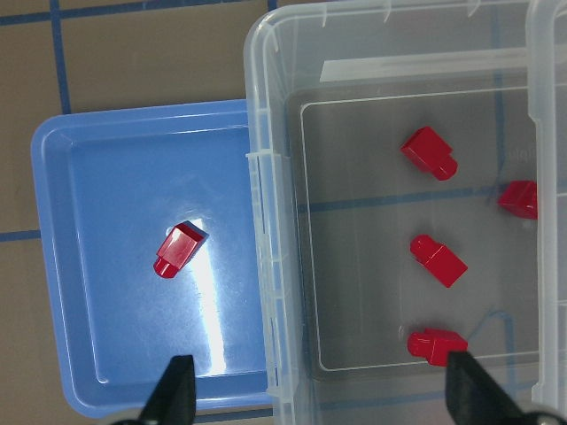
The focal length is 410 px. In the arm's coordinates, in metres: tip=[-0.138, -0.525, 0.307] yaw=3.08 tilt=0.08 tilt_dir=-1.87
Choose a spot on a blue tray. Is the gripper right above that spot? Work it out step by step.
Blue tray: pixel (120, 176)
Where the gripper would land: (295, 257)
Offset right in the picture ~ -0.192 m
Offset up in the picture ~ 0.092 m
Picture right, in the arm's axes = (cos(yaw), sin(yaw)) = (cos(3.08), sin(3.08)) = (-0.998, 0.062)
Picture up, in the arm's axes = (-sin(yaw), cos(yaw)) = (-0.062, -0.998)
Move = offset right * picture right + offset up * picture up = -0.192 * (-0.998, 0.062) + 0.092 * (-0.062, -0.998) = (0.186, -0.104) m
Goal = tip + move = (-0.138, -0.525) + (0.186, -0.104) = (0.048, -0.629) m
Distance to move = sqrt(0.186**2 + (-0.104)**2) = 0.213 m
Lined up (within 0.02 m)? 0.213 >= 0.02, so no
